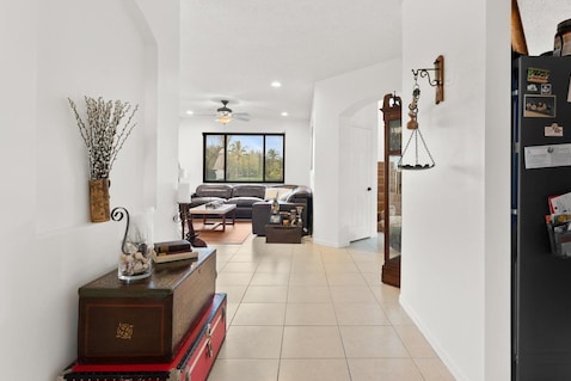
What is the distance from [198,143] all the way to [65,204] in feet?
28.5

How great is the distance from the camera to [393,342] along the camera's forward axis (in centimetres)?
258

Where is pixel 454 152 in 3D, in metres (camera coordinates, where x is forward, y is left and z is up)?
(2.14, -1.09, 0.25)

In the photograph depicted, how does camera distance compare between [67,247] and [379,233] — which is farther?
[379,233]

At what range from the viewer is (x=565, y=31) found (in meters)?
1.77

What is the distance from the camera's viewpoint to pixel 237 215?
29.4ft

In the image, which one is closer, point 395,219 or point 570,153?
point 570,153

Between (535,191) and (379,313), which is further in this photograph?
(379,313)

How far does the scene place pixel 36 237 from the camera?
1.57 m

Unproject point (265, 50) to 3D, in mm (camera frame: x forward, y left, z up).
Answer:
(4620, 256, 1897)

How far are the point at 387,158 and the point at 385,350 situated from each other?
2104 millimetres

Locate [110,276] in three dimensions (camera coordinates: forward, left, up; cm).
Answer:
(193, 92, -45)

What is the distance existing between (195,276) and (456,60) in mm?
2074

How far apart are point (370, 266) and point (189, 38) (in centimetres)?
373

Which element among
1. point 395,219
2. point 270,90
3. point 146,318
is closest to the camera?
point 146,318

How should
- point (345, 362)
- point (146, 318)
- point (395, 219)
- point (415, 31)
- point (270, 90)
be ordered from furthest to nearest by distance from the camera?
point (270, 90), point (395, 219), point (415, 31), point (345, 362), point (146, 318)

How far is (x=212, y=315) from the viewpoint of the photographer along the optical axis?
2314mm

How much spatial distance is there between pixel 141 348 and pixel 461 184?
6.37 feet

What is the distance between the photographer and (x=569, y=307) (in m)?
1.76

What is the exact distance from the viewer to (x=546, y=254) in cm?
175

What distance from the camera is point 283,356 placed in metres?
2.41

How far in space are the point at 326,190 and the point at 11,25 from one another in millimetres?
4984

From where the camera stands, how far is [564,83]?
66.8 inches
